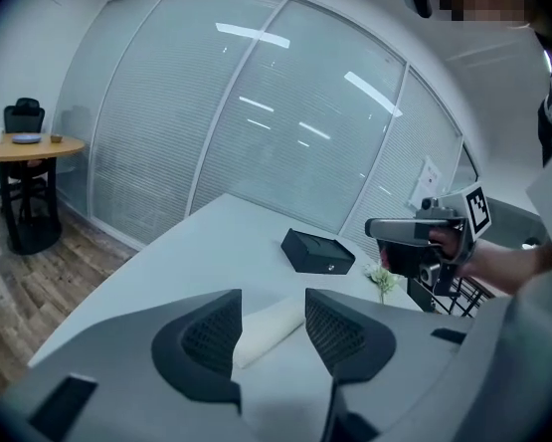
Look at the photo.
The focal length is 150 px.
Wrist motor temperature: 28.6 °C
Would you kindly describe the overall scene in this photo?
This is a wide-angle view of an indoor room with a pale work surface, glass partitions fitted with blinds, and a wooden-looking floor. Dark gripper fingers reach in from the bottom of the view, with a pale object between them and a black box further back. On the right, a person's hand holds a device with a black-and-white marker on it.

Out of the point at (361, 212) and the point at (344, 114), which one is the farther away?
The point at (361, 212)

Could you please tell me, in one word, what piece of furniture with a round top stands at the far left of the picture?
Table

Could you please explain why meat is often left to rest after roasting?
Resting lets the juices settle back through the meat, so less is lost when it is carved.

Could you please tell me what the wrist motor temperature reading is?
The wrist motor temperature reading is 28.6 °C.

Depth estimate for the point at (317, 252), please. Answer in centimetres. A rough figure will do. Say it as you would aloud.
Forty-seven centimetres

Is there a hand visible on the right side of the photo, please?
Yes, a hand is visible on the right, holding a device.

